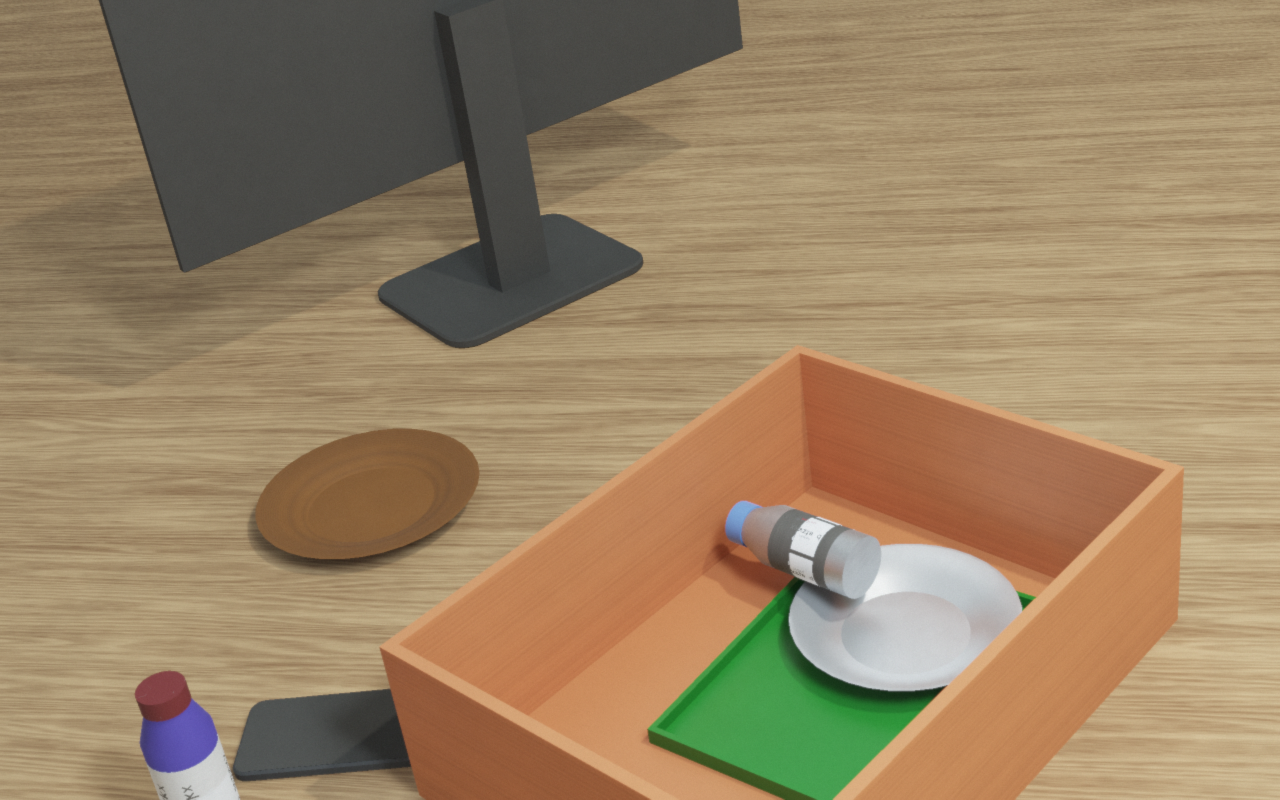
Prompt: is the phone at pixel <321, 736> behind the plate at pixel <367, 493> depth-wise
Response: no

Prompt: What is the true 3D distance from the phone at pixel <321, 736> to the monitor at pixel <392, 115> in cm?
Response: 60.9 centimetres

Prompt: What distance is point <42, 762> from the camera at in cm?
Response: 114.4 centimetres

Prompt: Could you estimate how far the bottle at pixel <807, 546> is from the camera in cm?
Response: 113.2 centimetres

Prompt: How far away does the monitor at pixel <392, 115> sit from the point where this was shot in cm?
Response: 150.7 centimetres

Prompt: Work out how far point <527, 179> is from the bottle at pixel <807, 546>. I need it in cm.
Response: 58.4 centimetres

